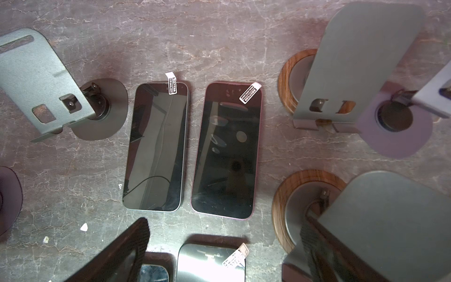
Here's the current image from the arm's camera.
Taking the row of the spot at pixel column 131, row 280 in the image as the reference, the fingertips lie above it.
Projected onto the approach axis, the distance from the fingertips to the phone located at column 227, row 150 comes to 10 centimeters.
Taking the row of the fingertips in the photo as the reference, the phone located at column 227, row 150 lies above it.
